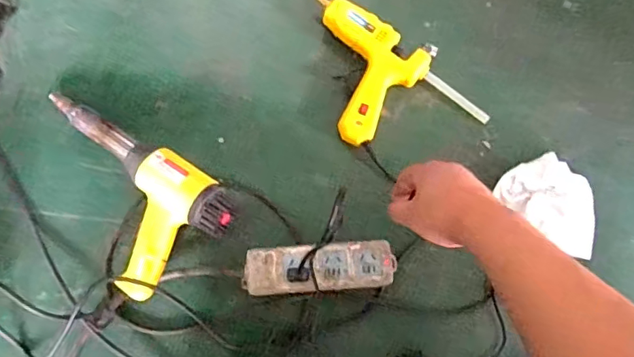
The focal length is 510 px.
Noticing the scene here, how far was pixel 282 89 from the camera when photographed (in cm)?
70.8

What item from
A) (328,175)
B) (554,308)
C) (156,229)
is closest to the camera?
(554,308)

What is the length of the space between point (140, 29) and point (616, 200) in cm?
70.3

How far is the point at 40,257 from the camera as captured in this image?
2.096 ft

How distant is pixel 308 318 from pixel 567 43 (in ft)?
1.771

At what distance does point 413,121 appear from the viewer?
0.697m

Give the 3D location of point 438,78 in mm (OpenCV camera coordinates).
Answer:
(169, -138, 705)

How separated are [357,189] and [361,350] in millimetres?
202

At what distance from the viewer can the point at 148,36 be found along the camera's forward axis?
726mm

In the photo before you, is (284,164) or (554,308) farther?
(284,164)

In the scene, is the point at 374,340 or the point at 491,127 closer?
the point at 374,340

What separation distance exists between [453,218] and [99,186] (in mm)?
465

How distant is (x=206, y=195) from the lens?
605 millimetres

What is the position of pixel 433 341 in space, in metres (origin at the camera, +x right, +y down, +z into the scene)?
(0.142, 0.199, 0.621)

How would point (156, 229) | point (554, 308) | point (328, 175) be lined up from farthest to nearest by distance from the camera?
point (328, 175)
point (156, 229)
point (554, 308)

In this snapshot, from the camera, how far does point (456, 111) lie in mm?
698

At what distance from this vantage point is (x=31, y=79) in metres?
0.727

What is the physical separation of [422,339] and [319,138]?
0.952ft

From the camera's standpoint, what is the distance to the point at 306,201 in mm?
674

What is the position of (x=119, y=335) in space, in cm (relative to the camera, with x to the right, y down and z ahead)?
(-23.8, 18.9, 61.2)

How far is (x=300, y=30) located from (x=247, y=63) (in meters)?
0.091

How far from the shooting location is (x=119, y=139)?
646 mm

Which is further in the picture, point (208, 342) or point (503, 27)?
point (503, 27)
